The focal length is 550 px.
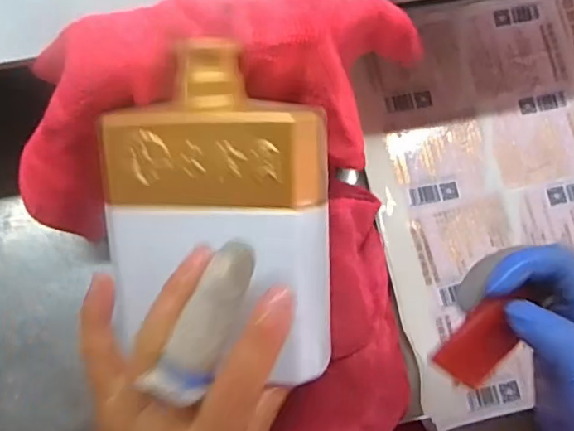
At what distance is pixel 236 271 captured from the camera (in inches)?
8.93

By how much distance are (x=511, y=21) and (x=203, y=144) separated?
309mm

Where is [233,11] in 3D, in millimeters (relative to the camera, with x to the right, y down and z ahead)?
(-26, -101, 274)

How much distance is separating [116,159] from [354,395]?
196 mm

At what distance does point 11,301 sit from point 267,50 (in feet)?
0.849

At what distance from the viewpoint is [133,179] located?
26.6 cm

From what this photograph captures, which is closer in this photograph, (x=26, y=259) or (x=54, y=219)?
(x=54, y=219)

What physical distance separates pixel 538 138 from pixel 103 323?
1.133 feet

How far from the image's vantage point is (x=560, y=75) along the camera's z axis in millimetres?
433

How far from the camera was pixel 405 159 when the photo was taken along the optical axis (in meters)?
0.413

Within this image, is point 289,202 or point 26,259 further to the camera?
point 26,259

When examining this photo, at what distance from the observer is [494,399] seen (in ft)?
1.255

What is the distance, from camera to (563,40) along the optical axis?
1.438ft

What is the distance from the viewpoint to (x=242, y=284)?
0.228m

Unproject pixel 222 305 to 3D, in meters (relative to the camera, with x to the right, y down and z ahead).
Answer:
(-0.026, 0.036, 0.223)

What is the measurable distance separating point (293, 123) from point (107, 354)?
131mm

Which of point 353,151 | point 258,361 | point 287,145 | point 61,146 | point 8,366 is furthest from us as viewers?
point 8,366

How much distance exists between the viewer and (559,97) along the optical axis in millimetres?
430

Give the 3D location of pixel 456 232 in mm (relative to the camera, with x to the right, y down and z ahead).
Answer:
(125, 12, 405)

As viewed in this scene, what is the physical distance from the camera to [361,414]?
0.335m

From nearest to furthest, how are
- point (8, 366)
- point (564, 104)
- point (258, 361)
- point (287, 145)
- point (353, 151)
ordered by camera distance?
1. point (258, 361)
2. point (287, 145)
3. point (353, 151)
4. point (8, 366)
5. point (564, 104)

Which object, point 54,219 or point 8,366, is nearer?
point 54,219

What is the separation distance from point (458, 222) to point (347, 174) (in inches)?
3.62
